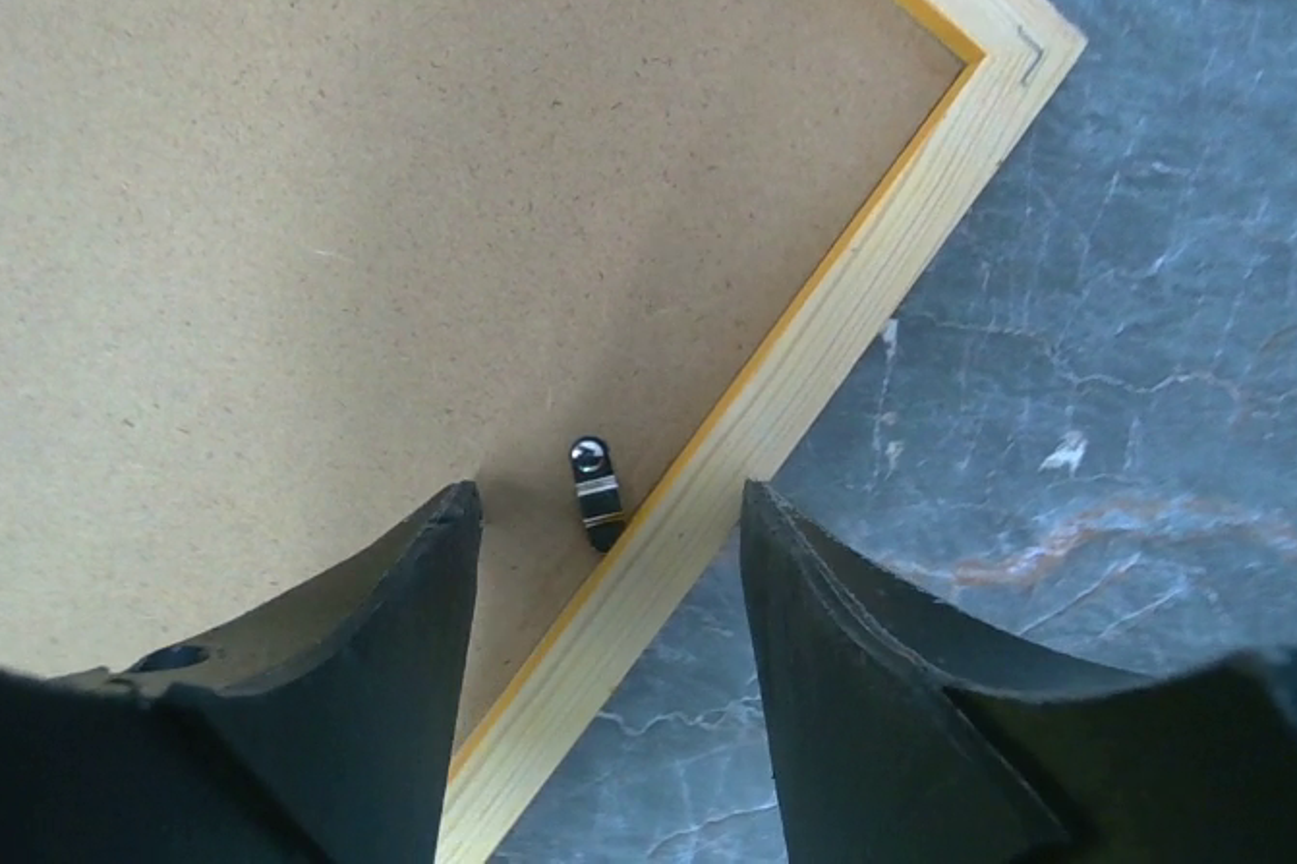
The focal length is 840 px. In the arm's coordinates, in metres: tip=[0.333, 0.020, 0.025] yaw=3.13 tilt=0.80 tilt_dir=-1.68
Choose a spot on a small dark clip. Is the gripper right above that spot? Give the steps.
Small dark clip: pixel (592, 484)
Where the gripper would land: (601, 485)
Offset right in the image ≈ -0.002 m
Offset up in the image ≈ 0.000 m
Image right, in the arm's axes = (cos(yaw), sin(yaw)) = (cos(3.13), sin(3.13)) = (-1.000, 0.012)
Image up, in the arm's axes = (-sin(yaw), cos(yaw)) = (-0.012, -1.000)
Move = offset right · image right + offset up · image up = -0.002 · (-1.000, 0.012) + 0.000 · (-0.012, -1.000) = (0.002, 0.000) m
Goal = tip + move = (0.333, 0.020) + (0.002, 0.000) = (0.335, 0.020) m
Length of the move = √(0.002² + 0.000²) = 0.002 m
Lined up (within 0.02 m)? 0.002 < 0.02, so yes
